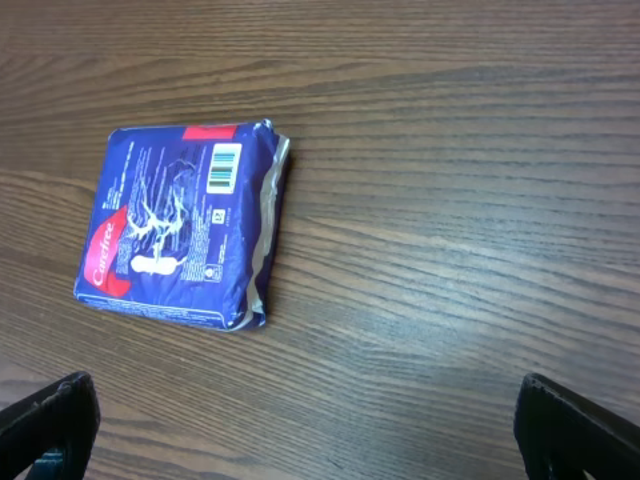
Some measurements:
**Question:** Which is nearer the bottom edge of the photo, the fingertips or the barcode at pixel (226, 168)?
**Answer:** the fingertips

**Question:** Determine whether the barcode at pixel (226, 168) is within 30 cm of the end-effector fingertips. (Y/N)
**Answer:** Y

